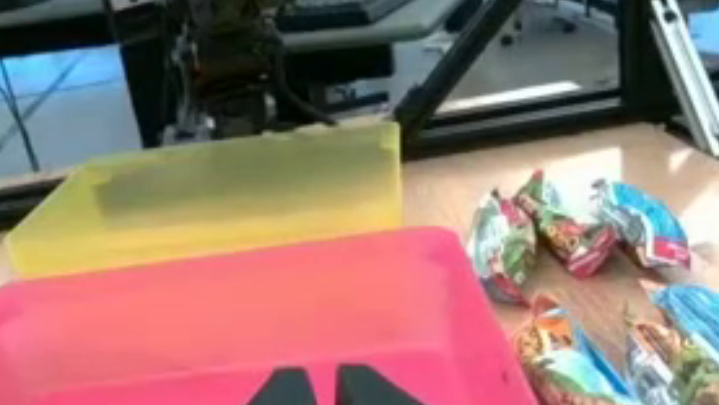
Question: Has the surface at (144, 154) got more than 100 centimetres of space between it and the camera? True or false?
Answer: False

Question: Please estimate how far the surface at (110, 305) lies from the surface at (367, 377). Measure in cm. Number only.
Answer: 37.3

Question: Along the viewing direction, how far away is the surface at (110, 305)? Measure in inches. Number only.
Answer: 17.5

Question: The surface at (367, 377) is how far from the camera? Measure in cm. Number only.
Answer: 10.1

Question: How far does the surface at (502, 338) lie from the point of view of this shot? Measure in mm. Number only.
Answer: 336

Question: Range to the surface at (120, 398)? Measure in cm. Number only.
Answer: 44.7

